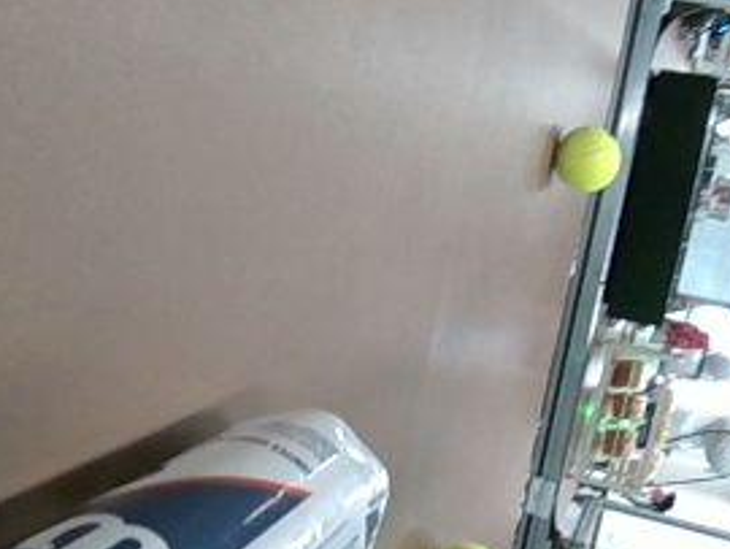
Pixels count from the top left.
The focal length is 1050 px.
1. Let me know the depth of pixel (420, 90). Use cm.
I'd estimate 59.2 cm.
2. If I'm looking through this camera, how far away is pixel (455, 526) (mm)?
Roughly 1006 mm.
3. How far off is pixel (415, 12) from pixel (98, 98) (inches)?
Estimated: 11.3 in.
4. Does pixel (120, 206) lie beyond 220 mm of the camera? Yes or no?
Yes.
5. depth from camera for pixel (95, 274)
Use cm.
The depth is 31.0 cm.
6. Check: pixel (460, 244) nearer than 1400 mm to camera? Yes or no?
Yes.
